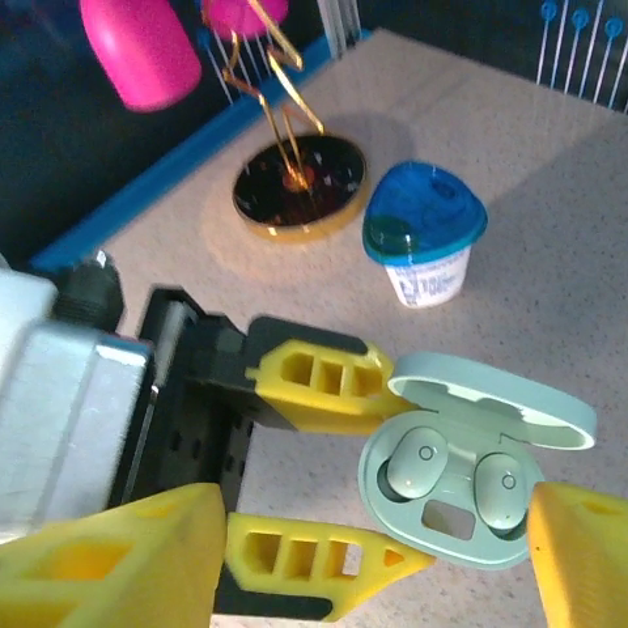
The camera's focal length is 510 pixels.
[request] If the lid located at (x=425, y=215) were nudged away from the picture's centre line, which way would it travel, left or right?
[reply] right
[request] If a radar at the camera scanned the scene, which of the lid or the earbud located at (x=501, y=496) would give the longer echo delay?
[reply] the lid
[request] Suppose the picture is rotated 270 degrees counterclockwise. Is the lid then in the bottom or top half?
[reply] bottom
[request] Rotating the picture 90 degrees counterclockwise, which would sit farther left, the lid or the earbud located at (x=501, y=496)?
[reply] the lid
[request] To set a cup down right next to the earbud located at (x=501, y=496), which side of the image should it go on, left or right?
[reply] right
